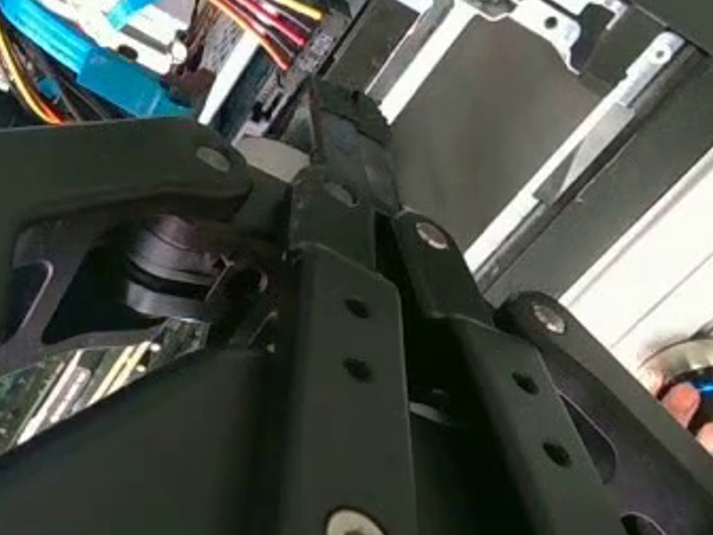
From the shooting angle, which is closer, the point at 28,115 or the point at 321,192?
the point at 321,192

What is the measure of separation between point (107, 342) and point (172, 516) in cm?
4.7

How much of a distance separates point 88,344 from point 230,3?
0.109m

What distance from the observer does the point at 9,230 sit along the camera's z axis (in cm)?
8.2

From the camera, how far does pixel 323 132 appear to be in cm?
15.2

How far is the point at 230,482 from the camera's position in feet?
0.251

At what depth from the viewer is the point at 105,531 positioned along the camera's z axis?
0.066m

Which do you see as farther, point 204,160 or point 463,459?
point 204,160

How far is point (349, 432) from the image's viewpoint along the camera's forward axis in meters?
0.078

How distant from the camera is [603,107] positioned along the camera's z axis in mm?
204

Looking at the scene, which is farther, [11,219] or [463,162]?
[463,162]

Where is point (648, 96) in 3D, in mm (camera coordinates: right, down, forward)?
(68, -40, 201)

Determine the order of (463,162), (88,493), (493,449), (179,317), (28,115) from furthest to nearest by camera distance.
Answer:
1. (28,115)
2. (463,162)
3. (179,317)
4. (493,449)
5. (88,493)

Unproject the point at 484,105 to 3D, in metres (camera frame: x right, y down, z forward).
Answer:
(0.046, -0.058, 0.302)

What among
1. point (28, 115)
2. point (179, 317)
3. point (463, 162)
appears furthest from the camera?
point (28, 115)

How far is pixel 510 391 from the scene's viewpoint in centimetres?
9.9

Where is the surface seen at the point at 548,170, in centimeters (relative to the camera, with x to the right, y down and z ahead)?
(4.8, -2.4, 21.4)

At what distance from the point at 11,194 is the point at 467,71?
26.6 cm

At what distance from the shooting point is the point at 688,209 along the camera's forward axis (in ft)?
1.440

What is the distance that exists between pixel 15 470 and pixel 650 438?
7.9 centimetres

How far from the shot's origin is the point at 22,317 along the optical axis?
0.095m

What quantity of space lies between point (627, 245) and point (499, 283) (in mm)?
247
